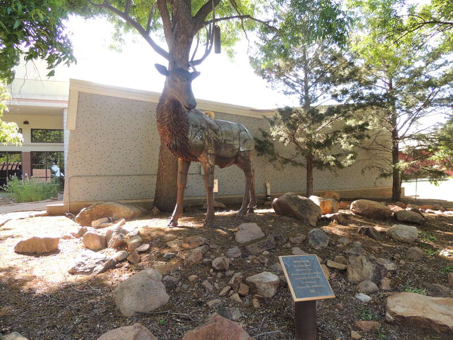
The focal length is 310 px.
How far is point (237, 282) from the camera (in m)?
3.350
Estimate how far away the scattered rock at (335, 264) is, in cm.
384.1
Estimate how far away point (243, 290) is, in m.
3.278
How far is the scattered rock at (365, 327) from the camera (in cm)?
293.0
